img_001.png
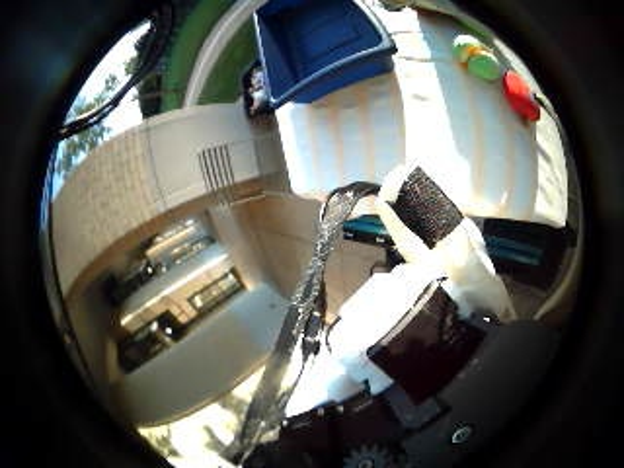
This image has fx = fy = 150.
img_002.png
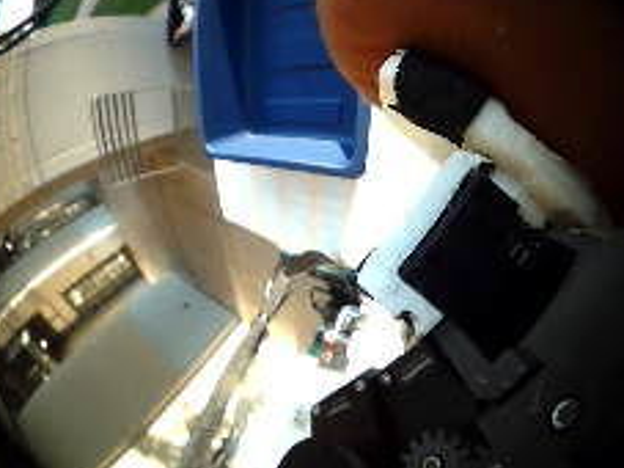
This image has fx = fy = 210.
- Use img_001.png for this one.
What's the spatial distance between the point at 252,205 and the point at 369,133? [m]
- 2.51 m
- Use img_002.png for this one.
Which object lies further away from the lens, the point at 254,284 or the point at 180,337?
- the point at 180,337
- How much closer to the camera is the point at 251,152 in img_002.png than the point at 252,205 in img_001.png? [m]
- 2.22 m
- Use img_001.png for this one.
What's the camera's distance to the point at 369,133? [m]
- 0.23 m
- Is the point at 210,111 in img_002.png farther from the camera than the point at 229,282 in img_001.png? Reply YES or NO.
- NO
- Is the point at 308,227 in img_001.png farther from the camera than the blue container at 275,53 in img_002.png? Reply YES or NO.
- YES
